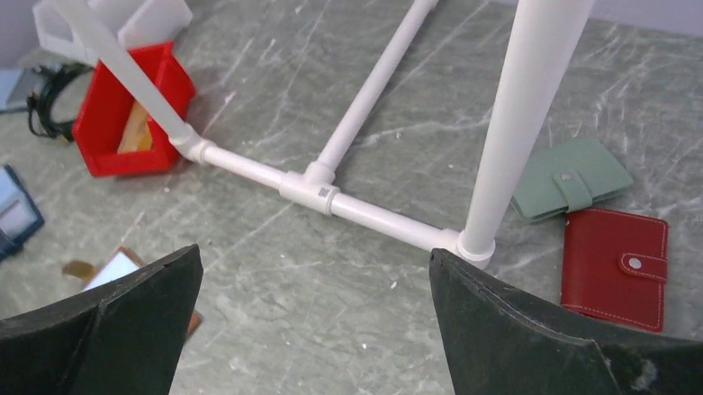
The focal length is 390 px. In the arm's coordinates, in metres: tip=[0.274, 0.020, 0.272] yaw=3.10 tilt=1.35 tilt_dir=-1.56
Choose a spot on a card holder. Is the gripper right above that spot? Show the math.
Card holder: at (574, 176)
Going straight down, the gripper lands at: (384, 347)
Offset right in the image ≈ 0.200 m
Offset up in the image ≈ 0.150 m
Image right, in the arm's axes = (cos(yaw), sin(yaw)) = (cos(3.10), sin(3.10)) = (-0.999, 0.042)
Image up, in the arm's axes = (-sin(yaw), cos(yaw)) = (-0.042, -0.999)
Move = offset right · image right + offset up · image up = 0.200 · (-0.999, 0.042) + 0.150 · (-0.042, -0.999) = (-0.206, -0.141) m
Target = tip + move = (0.274, 0.020) + (-0.206, -0.141) = (0.068, -0.121) m
Length of the move = √((-0.206)² + (-0.141)²) = 0.250 m
Lined up (within 0.02 m)? 0.250 ≥ 0.02, so no
